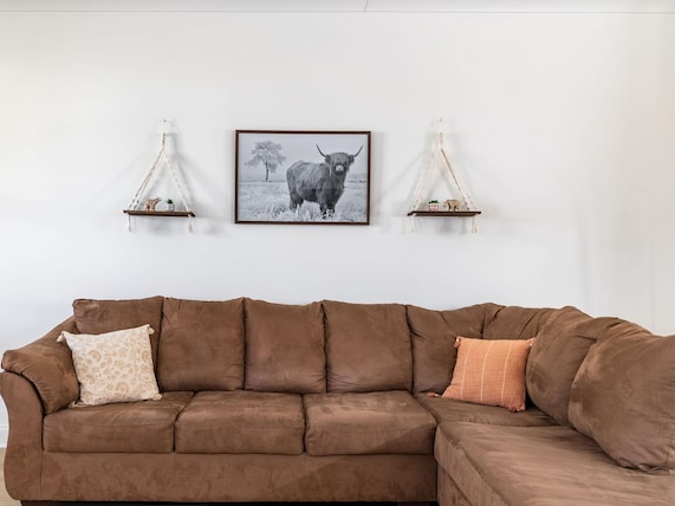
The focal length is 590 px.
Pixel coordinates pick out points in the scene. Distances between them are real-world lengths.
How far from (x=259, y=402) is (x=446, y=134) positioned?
6.55ft

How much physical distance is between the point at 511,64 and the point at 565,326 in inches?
71.2

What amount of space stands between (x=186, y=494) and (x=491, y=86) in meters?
2.89

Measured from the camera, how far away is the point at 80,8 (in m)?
3.63

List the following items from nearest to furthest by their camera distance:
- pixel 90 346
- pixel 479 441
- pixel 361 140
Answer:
pixel 479 441, pixel 90 346, pixel 361 140

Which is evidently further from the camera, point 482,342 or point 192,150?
point 192,150

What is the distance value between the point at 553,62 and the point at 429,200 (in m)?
1.17

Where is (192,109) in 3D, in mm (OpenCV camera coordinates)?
(-907, -896, 3677)

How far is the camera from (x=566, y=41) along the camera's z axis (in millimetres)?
3708

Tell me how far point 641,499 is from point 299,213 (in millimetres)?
2446

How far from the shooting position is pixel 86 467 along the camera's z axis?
2.65 m

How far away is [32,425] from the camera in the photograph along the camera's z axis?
263 centimetres

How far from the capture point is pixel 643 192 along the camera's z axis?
147 inches

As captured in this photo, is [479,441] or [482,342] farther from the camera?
[482,342]

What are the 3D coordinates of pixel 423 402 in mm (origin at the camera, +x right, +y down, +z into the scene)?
(437, 757, 2984)

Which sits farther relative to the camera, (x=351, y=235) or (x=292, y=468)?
(x=351, y=235)

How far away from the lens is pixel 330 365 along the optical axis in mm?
3225

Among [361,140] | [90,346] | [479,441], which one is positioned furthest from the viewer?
[361,140]

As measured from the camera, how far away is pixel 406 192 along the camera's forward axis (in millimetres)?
3709

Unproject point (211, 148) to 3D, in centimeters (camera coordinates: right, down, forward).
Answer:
(-79, -65, 368)

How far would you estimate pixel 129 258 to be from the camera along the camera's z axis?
12.0 ft

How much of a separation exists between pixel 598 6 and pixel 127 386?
3.51 m

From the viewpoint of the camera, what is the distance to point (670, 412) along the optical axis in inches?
78.5
